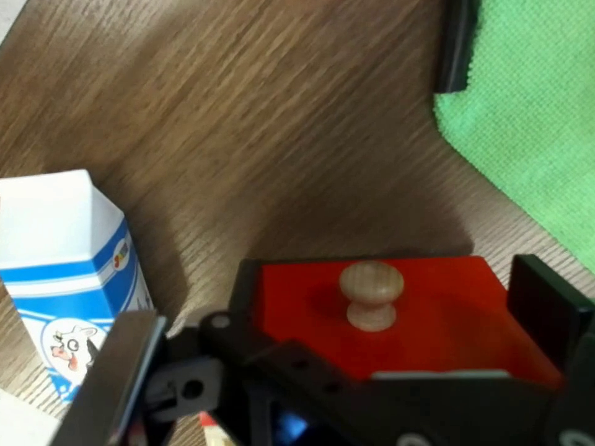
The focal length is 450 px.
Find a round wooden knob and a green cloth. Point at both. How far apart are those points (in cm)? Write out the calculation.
Round wooden knob: at (370, 279), depth ≈ 17.4 cm
Green cloth: at (546, 118), depth ≈ 18.8 cm
Gap in the image plane ≈ 9.9 cm
Depth gap = 18.8 − 17.4 = 1.4 cm
Distance = √(gap in the image plane² + depth gap²) = √(9.9² + 1.4²) = 10.0 cm
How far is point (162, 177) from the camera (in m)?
0.206
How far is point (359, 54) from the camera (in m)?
0.180
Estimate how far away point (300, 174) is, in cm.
20.4
